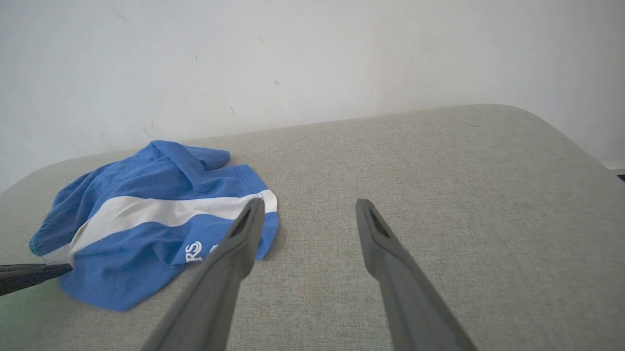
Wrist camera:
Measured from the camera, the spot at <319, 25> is 17.6 inches away.
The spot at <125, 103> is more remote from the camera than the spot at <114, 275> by 14.7 inches.
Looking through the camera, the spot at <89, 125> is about 25.1 inches away.
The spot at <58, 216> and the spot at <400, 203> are 15.0 inches apart.
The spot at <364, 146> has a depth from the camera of 13.5 inches.
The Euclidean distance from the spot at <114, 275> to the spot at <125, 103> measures 21.2 inches.
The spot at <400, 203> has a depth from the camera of 9.8 inches.
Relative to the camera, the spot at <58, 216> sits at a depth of 10.4 inches.
